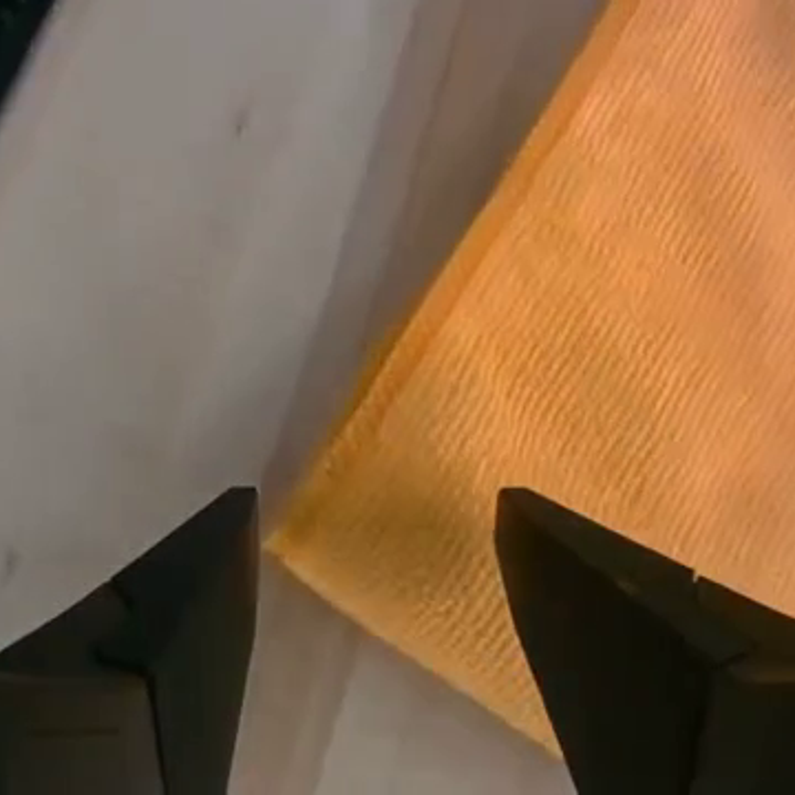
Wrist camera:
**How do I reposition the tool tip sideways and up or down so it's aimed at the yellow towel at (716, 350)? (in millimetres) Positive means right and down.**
67, -15

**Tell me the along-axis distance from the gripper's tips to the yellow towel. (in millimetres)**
40

